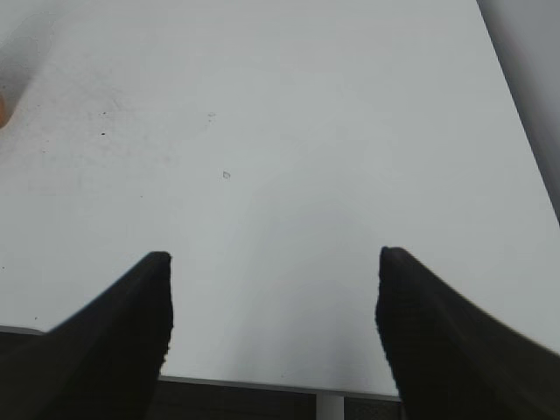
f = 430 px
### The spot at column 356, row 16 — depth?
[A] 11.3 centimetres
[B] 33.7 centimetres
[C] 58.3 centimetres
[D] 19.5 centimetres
[C]

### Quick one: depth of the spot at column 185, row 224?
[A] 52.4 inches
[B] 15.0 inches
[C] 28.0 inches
[B]

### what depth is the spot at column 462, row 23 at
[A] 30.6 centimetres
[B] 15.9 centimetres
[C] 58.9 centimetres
[C]

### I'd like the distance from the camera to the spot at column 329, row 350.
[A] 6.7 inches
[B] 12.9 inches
[B]

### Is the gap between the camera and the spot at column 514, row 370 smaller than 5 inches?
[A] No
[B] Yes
[B]

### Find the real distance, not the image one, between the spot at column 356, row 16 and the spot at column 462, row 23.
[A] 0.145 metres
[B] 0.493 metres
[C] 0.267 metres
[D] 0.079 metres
[A]

